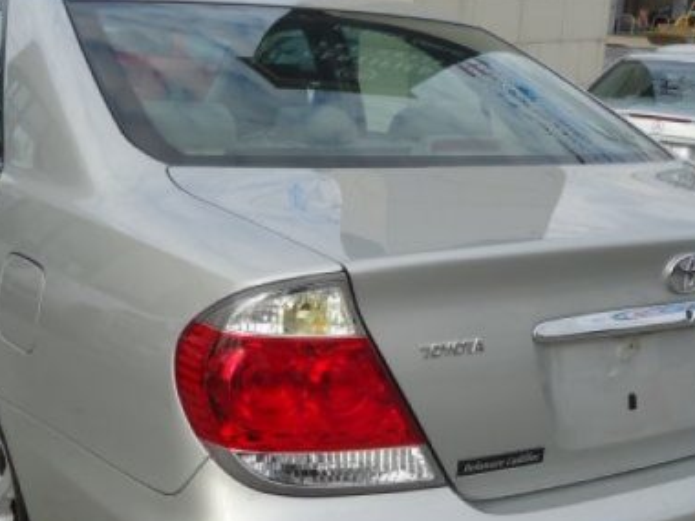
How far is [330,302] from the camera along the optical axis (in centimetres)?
176

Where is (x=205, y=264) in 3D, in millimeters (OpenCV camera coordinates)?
(-239, 8, 1834)

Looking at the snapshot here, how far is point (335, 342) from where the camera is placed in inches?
68.9

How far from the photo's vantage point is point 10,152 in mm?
2552

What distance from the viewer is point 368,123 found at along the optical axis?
273cm

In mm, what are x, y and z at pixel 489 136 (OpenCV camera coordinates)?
(366, -317, 2851)

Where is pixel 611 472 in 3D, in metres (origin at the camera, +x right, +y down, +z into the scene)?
(0.50, 0.40, 2.03)

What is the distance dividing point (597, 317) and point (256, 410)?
65 cm

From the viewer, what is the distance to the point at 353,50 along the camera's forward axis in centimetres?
301

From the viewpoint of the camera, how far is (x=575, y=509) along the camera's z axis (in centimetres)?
193

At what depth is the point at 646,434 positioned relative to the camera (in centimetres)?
206

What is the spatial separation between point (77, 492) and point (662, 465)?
3.72ft

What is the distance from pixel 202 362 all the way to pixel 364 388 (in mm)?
269

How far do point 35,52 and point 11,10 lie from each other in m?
0.31

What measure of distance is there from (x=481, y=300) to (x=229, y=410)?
18.3 inches

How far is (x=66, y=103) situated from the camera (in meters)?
2.43

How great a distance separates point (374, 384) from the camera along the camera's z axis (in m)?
1.77

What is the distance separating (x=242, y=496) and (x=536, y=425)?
54 cm
